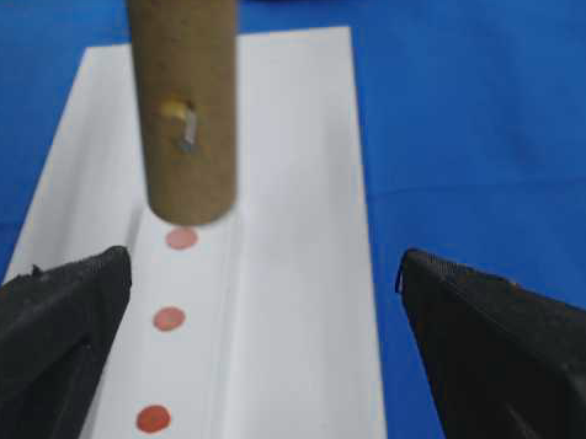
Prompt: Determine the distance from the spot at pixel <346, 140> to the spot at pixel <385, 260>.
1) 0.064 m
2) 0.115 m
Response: 2) 0.115 m

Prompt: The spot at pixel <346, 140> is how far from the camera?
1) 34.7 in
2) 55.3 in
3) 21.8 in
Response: 3) 21.8 in

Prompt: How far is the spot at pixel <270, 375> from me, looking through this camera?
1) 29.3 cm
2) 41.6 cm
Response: 2) 41.6 cm

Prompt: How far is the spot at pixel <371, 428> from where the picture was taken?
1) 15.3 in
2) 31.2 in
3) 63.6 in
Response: 1) 15.3 in

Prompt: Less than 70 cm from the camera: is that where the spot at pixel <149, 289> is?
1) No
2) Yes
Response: 2) Yes

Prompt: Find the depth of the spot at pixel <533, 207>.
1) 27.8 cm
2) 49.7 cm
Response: 2) 49.7 cm

